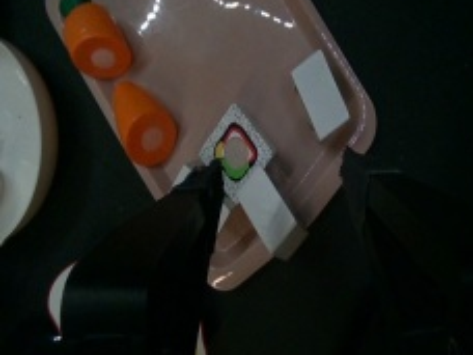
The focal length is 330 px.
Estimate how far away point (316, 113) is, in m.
0.195
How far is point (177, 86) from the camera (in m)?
0.241
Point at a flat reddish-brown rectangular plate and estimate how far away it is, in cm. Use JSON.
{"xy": [225, 13], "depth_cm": 23.8}
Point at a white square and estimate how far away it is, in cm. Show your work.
Pixel: (318, 88)
Edges: (304, 102), (337, 88)
Span in the image = sqrt((337 - 304)^2 + (102 - 88)^2) = 36 px
Real span ≈ 2.0 cm
Depth = focal length * real span / span in the image = 330 * 2.0 / 36 = 18.3 cm
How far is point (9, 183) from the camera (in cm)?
25.0
